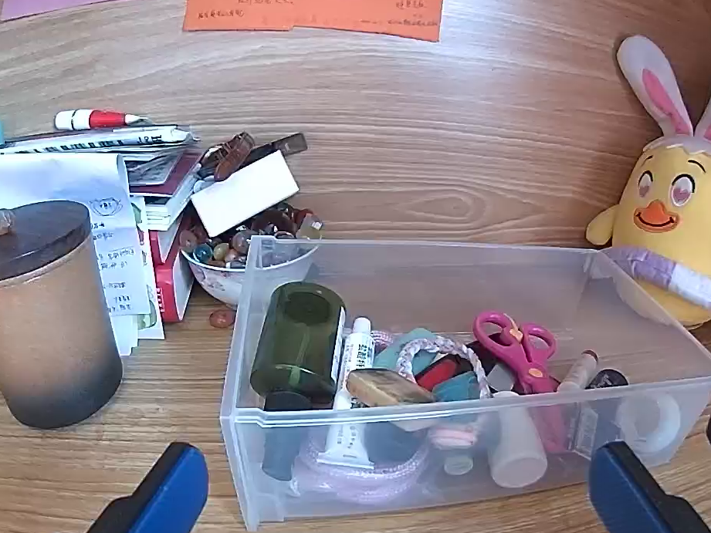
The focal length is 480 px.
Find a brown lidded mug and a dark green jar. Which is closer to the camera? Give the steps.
Brown lidded mug: at (37, 318), depth ≈ 19.0 cm
Dark green jar: at (297, 341), depth ≈ 21.7 cm
Depths: 19.0 < 21.7
Closer: brown lidded mug
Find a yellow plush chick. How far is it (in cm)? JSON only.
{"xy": [685, 225], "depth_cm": 34.0}
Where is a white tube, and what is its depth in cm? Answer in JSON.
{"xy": [350, 387], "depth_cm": 20.9}
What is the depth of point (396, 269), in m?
0.320
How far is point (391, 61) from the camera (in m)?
0.353
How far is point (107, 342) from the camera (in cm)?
24.5
